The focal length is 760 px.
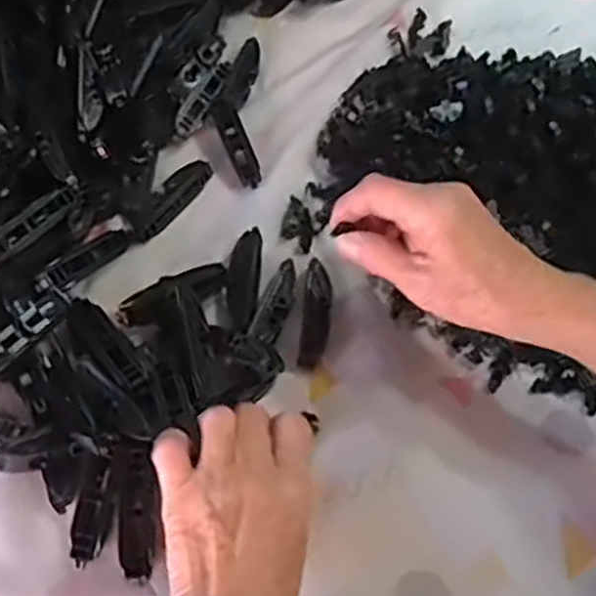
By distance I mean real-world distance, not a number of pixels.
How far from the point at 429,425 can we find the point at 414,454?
0.023 m

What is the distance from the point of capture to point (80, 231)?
0.558 m

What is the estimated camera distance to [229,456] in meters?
0.406

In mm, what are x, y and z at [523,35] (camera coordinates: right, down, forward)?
(188, -218, 638)

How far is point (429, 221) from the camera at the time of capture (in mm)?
410

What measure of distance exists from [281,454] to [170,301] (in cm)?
13.6

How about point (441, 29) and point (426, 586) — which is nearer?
point (426, 586)

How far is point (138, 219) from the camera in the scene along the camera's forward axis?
1.843ft

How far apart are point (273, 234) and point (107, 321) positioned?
13.6cm

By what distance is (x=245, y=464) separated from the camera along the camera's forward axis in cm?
40.7

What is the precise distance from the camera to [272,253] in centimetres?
55.2

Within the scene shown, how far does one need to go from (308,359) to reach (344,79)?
0.807 feet

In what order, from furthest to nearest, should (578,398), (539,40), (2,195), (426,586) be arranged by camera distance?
(539,40)
(2,195)
(578,398)
(426,586)

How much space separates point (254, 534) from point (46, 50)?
1.309 feet

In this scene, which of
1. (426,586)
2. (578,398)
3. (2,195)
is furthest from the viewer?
(2,195)

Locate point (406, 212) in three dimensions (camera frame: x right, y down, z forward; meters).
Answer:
(0.059, -0.046, 0.416)

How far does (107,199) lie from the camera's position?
1.863 ft

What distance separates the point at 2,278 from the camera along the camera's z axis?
1.698 ft

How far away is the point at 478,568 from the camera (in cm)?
42.7

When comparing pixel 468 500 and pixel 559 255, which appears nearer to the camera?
pixel 468 500

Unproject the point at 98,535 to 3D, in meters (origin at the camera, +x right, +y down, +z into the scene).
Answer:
(-0.119, 0.142, 0.453)

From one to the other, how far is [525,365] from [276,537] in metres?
0.207

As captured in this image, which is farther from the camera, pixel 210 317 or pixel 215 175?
pixel 215 175
